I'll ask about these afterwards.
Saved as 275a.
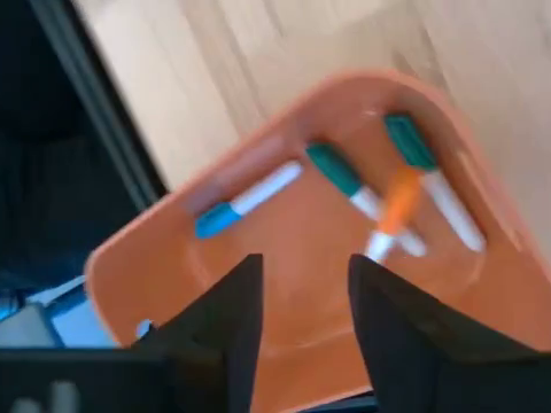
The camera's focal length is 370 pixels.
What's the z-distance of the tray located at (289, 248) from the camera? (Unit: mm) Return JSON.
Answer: {"answer_mm": 245}
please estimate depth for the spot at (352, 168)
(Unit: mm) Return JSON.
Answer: {"answer_mm": 215}
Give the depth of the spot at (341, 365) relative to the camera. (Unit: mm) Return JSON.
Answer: {"answer_mm": 221}
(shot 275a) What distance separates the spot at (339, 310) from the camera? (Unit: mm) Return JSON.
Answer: {"answer_mm": 244}
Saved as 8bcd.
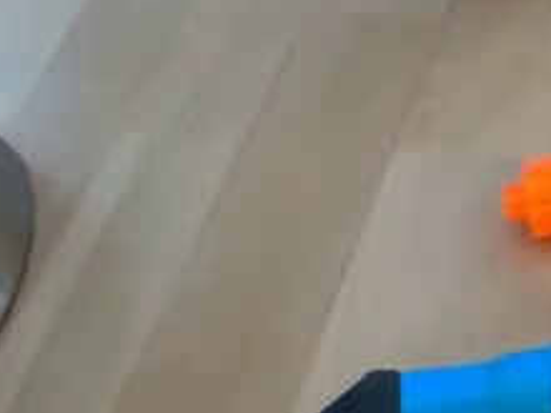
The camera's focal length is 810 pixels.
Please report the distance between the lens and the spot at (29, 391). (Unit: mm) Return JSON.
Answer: {"answer_mm": 225}
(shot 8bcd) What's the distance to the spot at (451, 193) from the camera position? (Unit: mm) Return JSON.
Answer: {"answer_mm": 204}
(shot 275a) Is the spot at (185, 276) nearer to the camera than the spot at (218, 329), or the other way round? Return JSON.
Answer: {"answer": "spot at (218, 329)"}
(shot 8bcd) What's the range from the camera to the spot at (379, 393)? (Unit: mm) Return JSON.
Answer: {"answer_mm": 94}
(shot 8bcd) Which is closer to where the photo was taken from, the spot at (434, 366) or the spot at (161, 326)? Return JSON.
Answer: {"answer": "spot at (434, 366)"}
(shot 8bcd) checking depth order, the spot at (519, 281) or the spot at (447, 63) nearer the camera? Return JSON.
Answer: {"answer": "spot at (519, 281)"}
